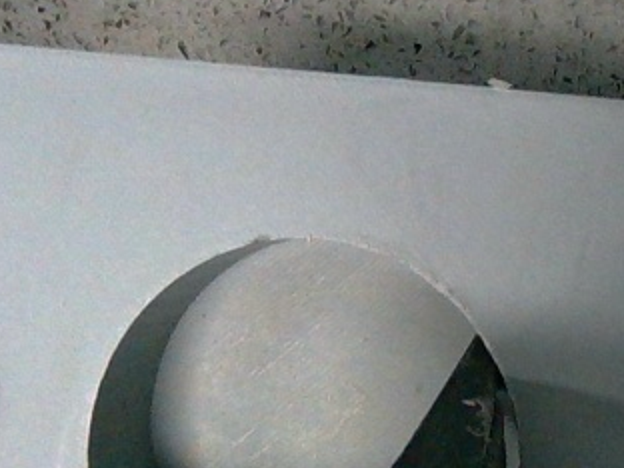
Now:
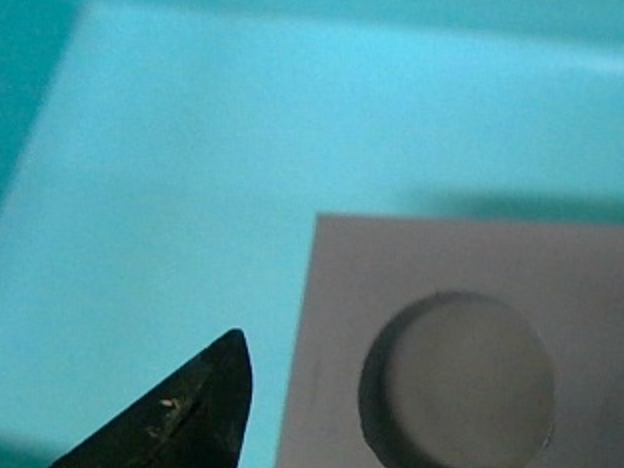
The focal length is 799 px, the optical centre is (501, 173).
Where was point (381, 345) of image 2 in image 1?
moved
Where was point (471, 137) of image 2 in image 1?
out of view
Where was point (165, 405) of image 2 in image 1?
on the gripper
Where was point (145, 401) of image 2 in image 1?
on the gripper
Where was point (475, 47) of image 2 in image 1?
out of view
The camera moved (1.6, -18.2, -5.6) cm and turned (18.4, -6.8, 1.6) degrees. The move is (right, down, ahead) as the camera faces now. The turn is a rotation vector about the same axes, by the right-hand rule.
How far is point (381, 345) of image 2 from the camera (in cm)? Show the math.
Same point in image 1: it moved, so can't triangulate
Depth by eye ≈ 20.8 cm
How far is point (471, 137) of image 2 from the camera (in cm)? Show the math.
Same point in image 1: out of view, so can't triangulate
Depth by eye ≈ 30.8 cm
